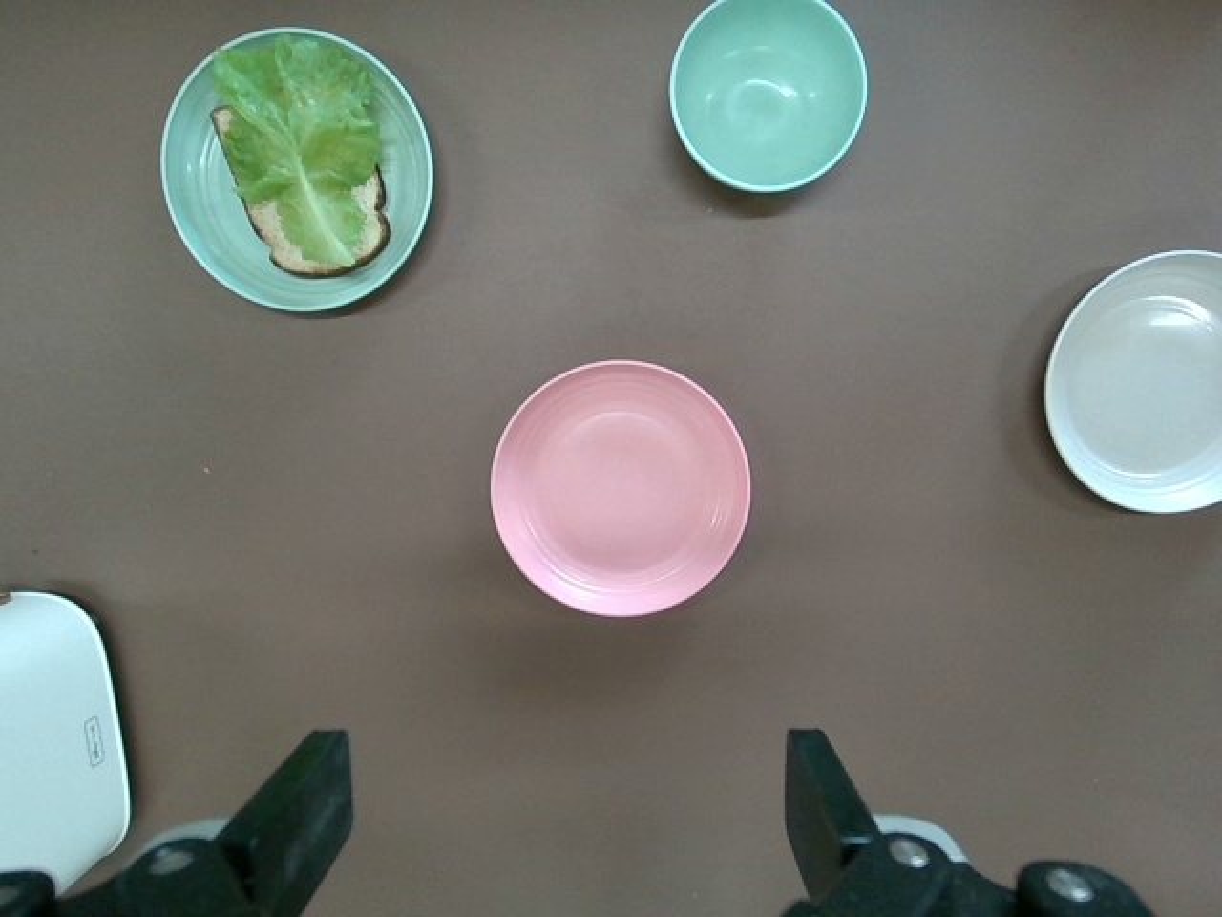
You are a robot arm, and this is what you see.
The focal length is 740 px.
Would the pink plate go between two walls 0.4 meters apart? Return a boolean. true
